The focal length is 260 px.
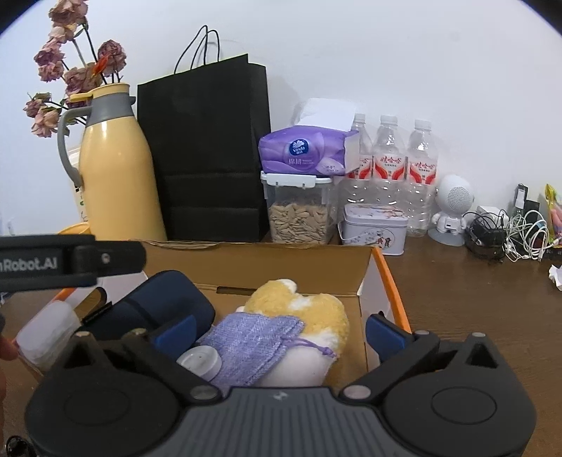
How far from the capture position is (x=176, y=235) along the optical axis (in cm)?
50.4

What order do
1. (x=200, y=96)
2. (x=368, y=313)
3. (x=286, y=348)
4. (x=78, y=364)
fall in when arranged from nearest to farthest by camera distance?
(x=78, y=364) < (x=286, y=348) < (x=368, y=313) < (x=200, y=96)

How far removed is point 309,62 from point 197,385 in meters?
0.532

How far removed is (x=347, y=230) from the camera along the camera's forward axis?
0.410 metres

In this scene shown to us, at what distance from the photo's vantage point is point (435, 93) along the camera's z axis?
1.223ft

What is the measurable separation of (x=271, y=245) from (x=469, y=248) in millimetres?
396

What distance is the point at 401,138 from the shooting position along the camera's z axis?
421mm

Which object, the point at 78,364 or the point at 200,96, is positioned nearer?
the point at 78,364

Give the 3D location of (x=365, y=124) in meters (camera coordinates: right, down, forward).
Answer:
(0.158, -0.244, 0.432)

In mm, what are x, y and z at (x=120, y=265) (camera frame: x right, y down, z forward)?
(-93, 6, 129)

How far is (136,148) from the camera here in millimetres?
344

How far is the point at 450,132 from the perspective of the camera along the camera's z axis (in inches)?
15.81

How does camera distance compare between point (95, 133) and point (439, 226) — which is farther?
point (439, 226)

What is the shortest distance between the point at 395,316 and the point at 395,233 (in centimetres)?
24.4

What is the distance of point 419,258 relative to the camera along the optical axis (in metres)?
0.396

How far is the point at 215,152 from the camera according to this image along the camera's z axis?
0.413m

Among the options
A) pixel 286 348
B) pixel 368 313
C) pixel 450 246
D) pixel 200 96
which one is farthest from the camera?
pixel 450 246

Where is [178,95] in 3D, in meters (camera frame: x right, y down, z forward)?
(-0.187, -0.285, 0.382)

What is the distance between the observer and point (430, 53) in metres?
0.333

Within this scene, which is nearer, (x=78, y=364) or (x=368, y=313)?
(x=78, y=364)

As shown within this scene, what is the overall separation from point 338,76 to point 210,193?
0.330 metres

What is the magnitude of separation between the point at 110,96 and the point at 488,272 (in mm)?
682

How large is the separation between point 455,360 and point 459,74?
22.22 inches
